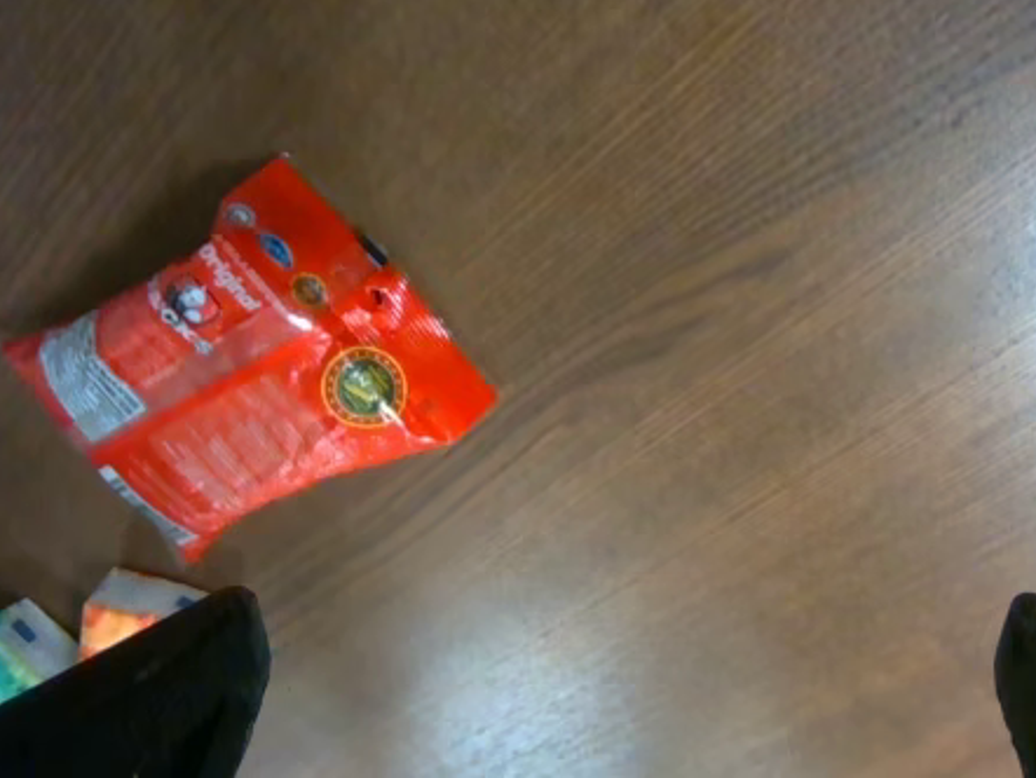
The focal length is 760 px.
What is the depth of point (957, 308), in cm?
26.1
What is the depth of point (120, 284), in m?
0.288
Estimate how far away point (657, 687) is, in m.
0.343
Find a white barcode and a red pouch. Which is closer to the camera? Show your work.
White barcode: pixel (158, 519), depth ≈ 29.0 cm
Red pouch: pixel (268, 371), depth ≈ 25.4 cm
Depths: 25.4 < 29.0
Closer to the camera: red pouch
